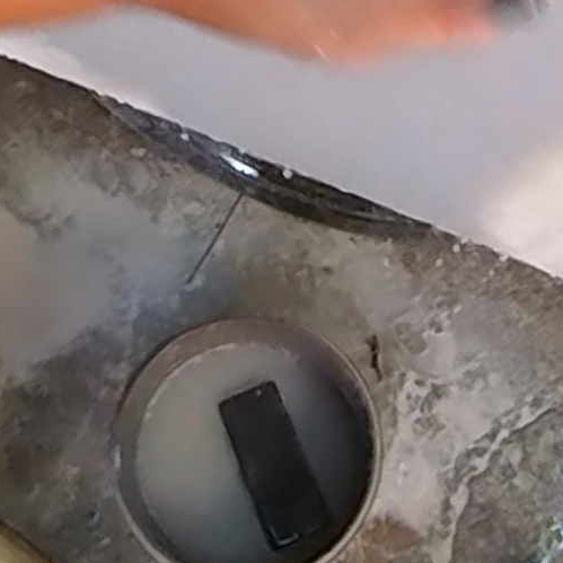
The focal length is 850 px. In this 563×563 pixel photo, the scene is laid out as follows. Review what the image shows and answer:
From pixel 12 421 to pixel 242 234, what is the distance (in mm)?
348

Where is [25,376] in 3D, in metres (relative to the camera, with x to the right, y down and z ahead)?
(-0.299, 0.110, 0.996)

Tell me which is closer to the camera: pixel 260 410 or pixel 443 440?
pixel 260 410

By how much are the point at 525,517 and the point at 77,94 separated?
76.5cm

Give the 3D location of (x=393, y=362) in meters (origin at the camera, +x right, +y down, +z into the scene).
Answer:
(0.130, 0.094, 1.000)

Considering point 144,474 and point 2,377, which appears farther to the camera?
point 2,377

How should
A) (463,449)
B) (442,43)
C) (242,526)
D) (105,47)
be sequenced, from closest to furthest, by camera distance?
(442,43), (105,47), (242,526), (463,449)

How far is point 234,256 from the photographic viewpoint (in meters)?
1.060

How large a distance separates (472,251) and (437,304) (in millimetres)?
85

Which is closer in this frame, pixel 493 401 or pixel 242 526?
pixel 242 526

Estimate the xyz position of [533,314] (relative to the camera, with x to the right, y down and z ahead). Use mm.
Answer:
(304, 39, 1031)

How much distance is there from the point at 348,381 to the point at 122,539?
35.2 centimetres

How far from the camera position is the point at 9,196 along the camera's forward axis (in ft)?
3.490

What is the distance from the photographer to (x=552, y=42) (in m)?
0.379

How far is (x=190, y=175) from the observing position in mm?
1084

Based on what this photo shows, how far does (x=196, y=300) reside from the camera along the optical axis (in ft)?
3.396

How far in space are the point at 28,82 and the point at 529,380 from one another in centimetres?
74.6

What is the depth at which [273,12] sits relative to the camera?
1.163ft

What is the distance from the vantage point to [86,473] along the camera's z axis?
97.0cm

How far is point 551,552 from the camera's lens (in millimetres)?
952

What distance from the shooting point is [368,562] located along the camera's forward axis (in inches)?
36.92

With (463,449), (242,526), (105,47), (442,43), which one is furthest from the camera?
(463,449)

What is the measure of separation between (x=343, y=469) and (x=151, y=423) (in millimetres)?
184
